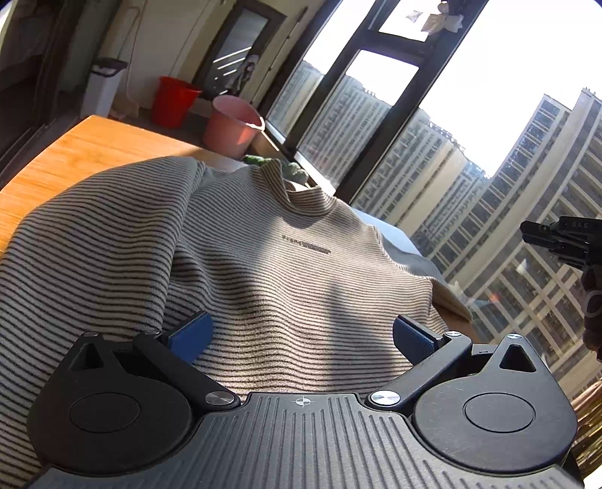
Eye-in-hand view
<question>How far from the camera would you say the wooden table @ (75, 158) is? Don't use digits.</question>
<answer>Twenty centimetres</answer>
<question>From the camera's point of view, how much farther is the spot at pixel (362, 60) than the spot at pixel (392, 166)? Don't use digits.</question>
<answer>Twenty centimetres</answer>
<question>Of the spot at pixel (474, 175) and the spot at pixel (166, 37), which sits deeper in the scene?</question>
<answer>The spot at pixel (166, 37)</answer>
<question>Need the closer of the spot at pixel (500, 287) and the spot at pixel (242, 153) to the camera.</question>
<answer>The spot at pixel (500, 287)</answer>
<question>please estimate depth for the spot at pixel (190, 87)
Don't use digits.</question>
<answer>One hundred seventy-eight centimetres</answer>
